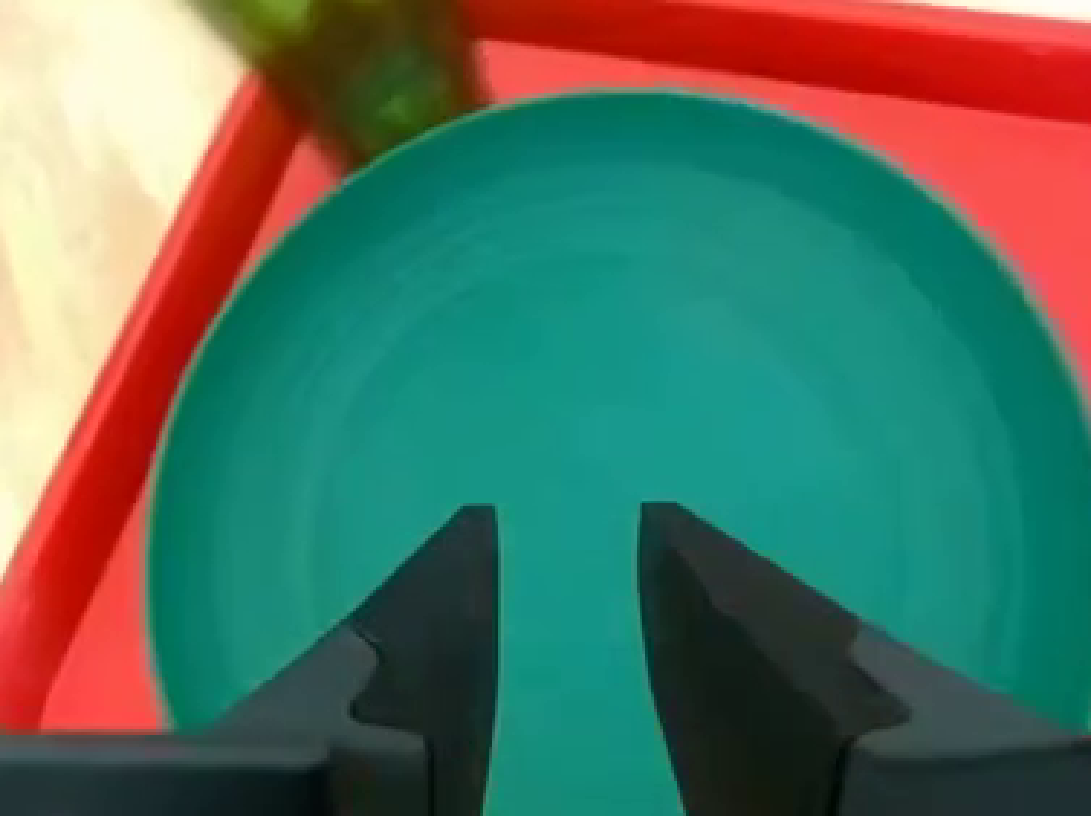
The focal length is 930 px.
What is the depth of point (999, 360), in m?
0.236
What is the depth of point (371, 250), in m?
0.296
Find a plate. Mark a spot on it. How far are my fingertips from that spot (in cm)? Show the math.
Where the fingertips would meet: at (563, 537), depth ≈ 10.9 cm
Plate: at (626, 302), depth ≈ 29.1 cm
Forward = object depth − fingertip depth = 29.1 − 10.9 = 18.2 cm
Right of the fingertips ≈ 3.7 cm
Down from the fingertips ≈ -4.2 cm
Total distance = √(forward² + right² + down²) = √(18.2² + 3.7² + (-4.2)²) = 19.0 cm
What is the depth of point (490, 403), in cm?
29.3
